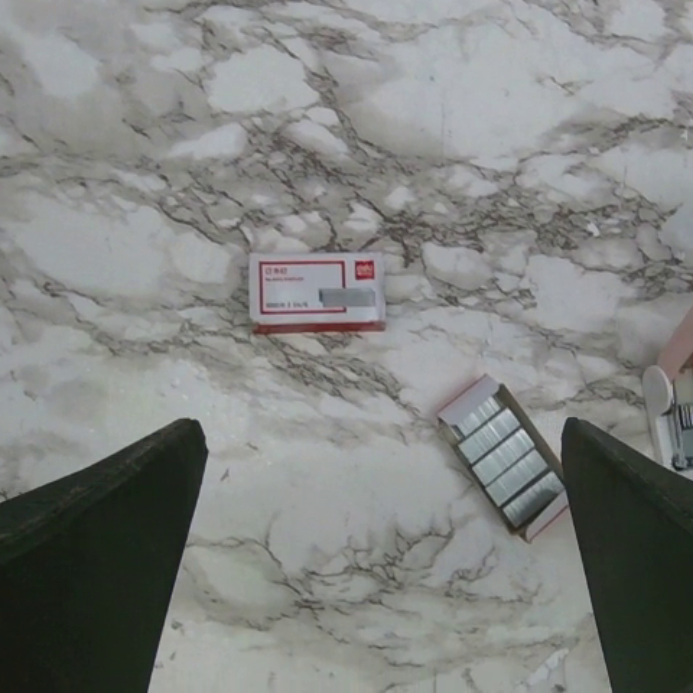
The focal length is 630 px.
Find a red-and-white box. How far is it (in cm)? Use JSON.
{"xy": [318, 292], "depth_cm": 31.5}
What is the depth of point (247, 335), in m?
0.32
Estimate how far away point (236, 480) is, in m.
0.31
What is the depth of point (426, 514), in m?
0.33
